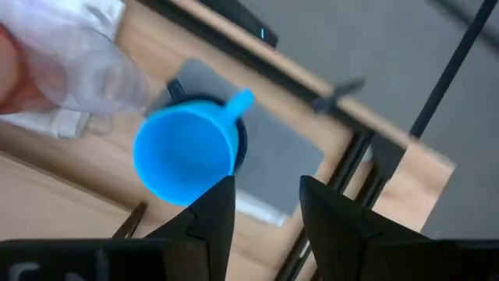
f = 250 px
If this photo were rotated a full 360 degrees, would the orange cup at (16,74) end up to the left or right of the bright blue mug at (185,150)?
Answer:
left
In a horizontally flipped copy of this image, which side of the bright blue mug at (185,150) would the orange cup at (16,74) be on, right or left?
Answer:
right
